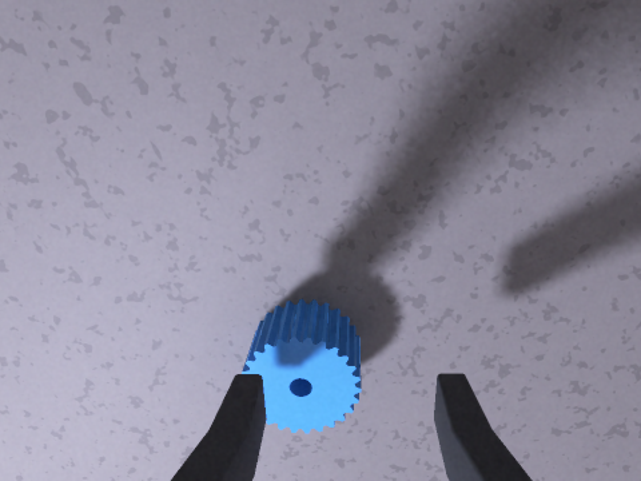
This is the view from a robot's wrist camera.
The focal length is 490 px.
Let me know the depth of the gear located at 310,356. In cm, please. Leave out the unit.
13.9

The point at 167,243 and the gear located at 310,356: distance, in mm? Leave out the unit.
56

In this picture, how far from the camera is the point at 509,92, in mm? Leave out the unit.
128

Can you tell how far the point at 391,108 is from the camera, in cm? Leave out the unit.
13.1

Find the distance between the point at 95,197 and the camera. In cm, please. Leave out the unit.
14.7

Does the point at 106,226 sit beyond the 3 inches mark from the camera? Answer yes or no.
Yes.

